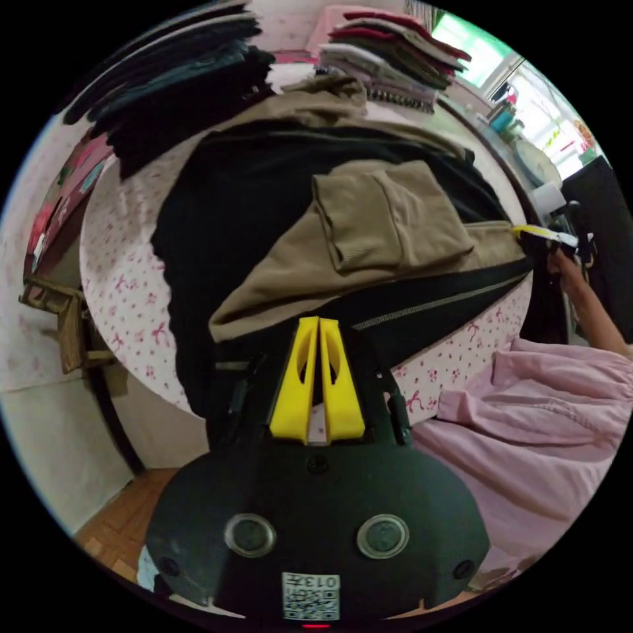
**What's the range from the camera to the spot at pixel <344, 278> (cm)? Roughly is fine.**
19 cm.

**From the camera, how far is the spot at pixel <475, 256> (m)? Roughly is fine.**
0.23 m.

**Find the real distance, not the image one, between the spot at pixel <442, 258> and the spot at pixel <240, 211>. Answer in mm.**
266 mm.

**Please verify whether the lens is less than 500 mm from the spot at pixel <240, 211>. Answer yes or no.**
Yes.

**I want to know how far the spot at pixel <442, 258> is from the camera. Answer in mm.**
198 mm.

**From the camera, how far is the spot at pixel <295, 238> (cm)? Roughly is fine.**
19 cm.

